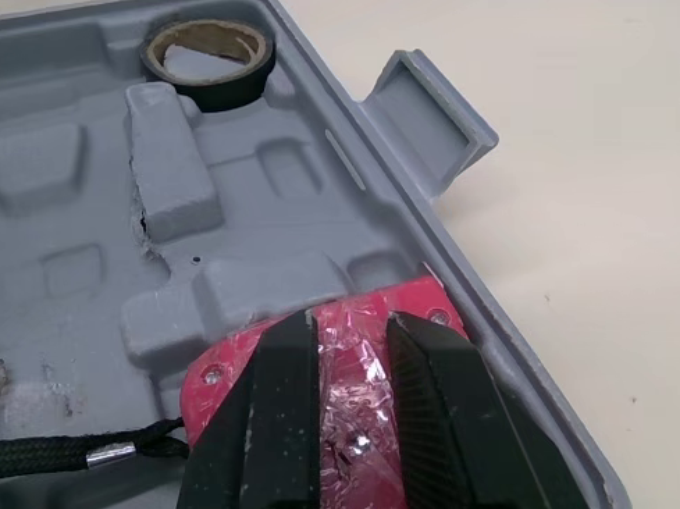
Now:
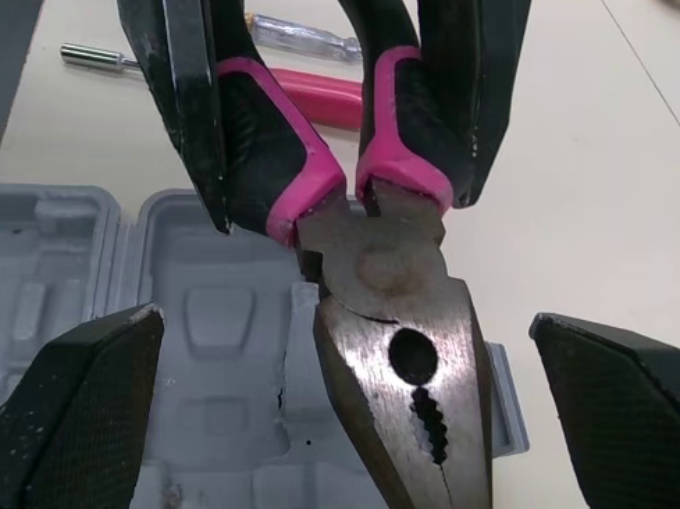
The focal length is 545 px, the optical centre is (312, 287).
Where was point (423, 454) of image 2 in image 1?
moved
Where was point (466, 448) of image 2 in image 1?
moved
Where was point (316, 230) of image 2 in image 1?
moved
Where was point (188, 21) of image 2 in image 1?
moved
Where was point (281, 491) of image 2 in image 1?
[165, 320]
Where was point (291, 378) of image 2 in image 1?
[146, 184]
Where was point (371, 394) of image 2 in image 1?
moved
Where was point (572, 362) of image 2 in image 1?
on the gripper
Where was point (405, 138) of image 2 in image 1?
moved
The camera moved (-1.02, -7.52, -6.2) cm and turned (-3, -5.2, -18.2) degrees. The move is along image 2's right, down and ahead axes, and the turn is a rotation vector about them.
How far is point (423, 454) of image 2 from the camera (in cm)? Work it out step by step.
Same point in image 1: it moved, so can't triangulate
Depth by eye ≈ 7.9 cm
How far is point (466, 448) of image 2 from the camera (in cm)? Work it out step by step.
Same point in image 1: it moved, so can't triangulate
Depth by eye ≈ 8.0 cm
